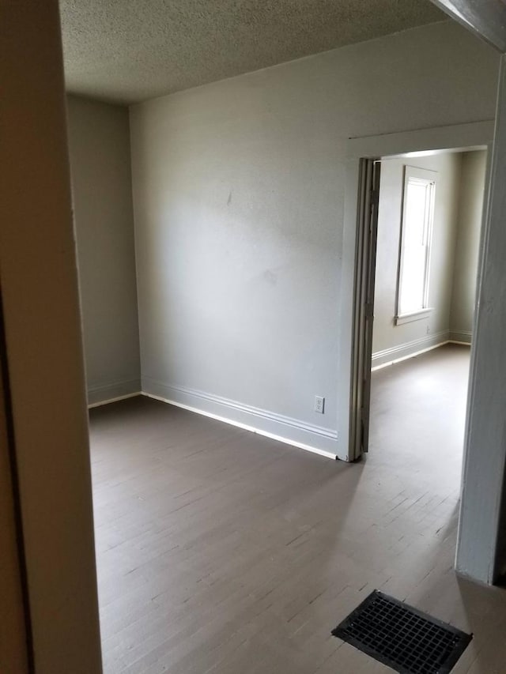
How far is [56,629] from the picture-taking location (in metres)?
0.79

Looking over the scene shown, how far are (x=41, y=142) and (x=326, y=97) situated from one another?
2915mm

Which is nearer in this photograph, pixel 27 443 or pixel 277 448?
pixel 27 443

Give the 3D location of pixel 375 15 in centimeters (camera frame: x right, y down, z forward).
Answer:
(63, -165, 264)

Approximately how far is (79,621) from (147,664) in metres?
1.21

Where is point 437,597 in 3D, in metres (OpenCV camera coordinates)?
(0.77, 1.08, 2.14)

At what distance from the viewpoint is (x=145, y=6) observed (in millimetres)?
2506

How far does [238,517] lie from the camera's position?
2.74 m

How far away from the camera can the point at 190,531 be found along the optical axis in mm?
2619

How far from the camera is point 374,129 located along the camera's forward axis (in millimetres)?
3037

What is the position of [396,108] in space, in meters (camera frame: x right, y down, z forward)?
(0.81, -1.30, 2.93)

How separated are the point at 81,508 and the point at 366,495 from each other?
2.46m

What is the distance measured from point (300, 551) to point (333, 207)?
2.03 m

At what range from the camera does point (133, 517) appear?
2758 millimetres

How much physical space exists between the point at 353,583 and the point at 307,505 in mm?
672

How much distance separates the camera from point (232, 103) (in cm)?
371

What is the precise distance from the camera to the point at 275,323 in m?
3.74

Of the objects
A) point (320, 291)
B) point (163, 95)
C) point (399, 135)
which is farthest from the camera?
point (163, 95)

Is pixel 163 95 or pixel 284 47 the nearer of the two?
pixel 284 47

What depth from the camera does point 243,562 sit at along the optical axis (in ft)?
7.77

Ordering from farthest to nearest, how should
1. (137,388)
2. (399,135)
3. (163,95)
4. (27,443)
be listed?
(137,388), (163,95), (399,135), (27,443)

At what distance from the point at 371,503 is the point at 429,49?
250 cm

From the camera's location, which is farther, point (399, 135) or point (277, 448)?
point (277, 448)
